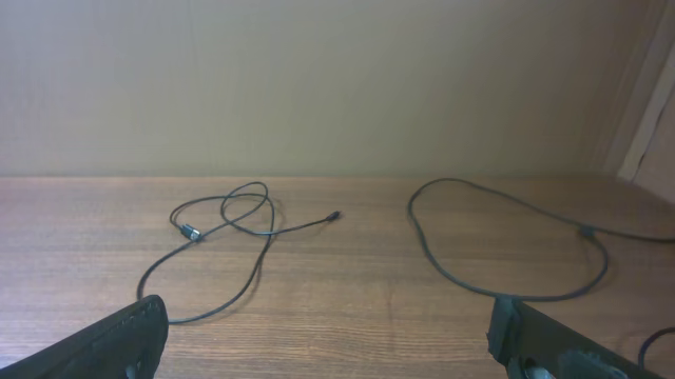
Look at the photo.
Depth estimate for the spot at (644, 82), please. Give it in inches. 22.6 inches
For this image, determine the depth of the spot at (269, 177). Give it in inches. 24.9 inches
Need the camera-distance difference: the spot at (392, 79) minus the spot at (255, 299). Give it in inches. 8.6 inches
